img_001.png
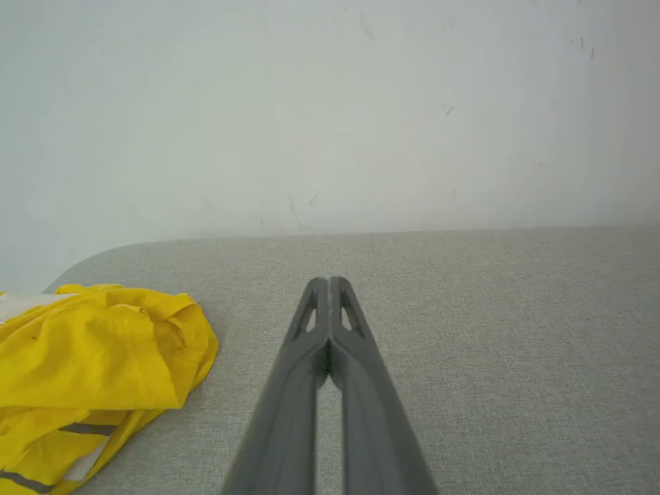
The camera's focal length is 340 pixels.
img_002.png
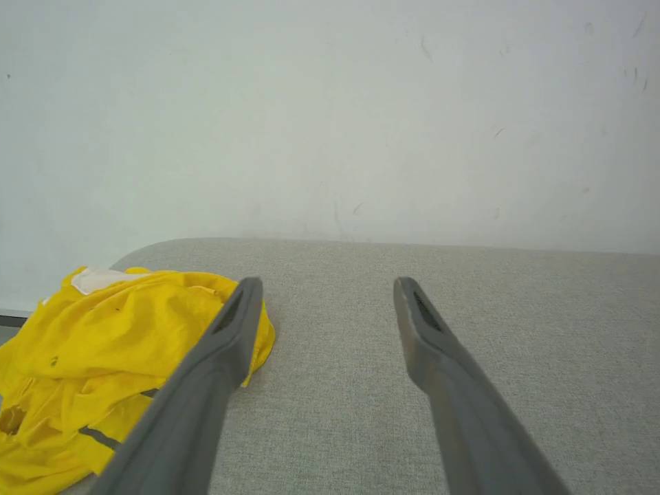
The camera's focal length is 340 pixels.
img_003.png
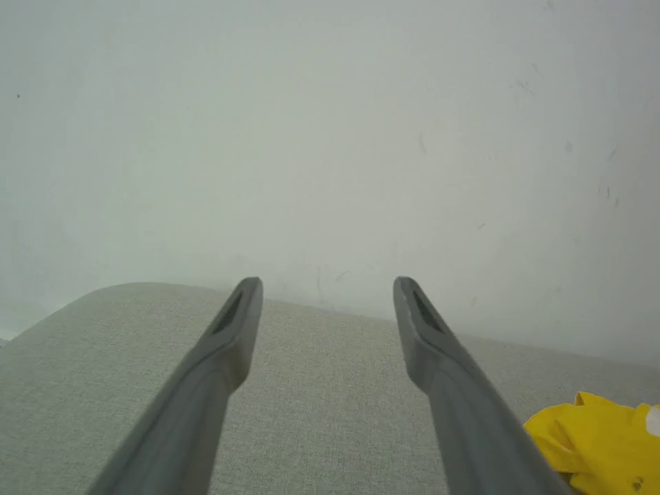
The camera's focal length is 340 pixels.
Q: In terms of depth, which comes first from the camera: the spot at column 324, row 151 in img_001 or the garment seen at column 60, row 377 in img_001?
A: The garment seen at column 60, row 377 in img_001.
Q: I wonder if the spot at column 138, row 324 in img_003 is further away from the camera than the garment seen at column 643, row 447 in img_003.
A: Yep.
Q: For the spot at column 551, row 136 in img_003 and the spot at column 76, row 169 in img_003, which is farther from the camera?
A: The spot at column 76, row 169 in img_003.
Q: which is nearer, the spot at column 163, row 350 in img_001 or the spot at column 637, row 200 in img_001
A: The spot at column 163, row 350 in img_001.
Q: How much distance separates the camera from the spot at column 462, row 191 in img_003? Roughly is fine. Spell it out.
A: Nineteen inches.
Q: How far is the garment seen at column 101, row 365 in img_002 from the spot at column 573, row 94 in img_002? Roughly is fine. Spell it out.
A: Twenty-two inches.
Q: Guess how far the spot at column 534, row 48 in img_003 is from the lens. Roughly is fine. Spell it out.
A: Sixteen inches.
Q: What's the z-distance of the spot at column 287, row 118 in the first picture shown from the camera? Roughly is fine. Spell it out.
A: Nineteen inches.
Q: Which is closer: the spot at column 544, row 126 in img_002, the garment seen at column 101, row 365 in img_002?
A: The garment seen at column 101, row 365 in img_002.
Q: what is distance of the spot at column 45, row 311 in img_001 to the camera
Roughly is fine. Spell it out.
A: Nine inches.
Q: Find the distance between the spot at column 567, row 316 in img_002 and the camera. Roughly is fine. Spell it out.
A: Twelve inches.
